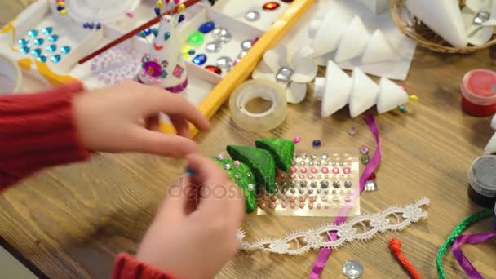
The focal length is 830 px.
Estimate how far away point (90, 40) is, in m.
1.043
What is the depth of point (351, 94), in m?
0.962
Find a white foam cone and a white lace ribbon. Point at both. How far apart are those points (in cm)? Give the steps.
White foam cone: pixel (165, 59), depth ≈ 96.0 cm
White lace ribbon: pixel (341, 230), depth ≈ 87.9 cm
Gap in the image plane ≈ 27.3 cm
Depth gap = 96.0 - 87.9 = 8.1 cm
Straight-line distance = √(gap in the image plane² + depth gap²) = √(27.3² + 8.1²) = 28.5 cm
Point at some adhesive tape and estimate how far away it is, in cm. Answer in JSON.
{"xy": [261, 117], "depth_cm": 95.2}
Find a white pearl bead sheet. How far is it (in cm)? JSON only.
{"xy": [316, 186], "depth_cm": 91.9}
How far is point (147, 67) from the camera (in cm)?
97.5
